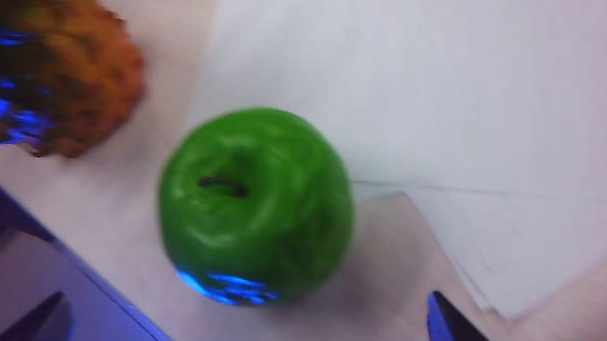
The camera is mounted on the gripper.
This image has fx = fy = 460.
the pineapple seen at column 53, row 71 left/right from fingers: 105 mm left.
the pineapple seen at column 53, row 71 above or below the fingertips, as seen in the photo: Above.
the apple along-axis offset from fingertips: 62 mm.
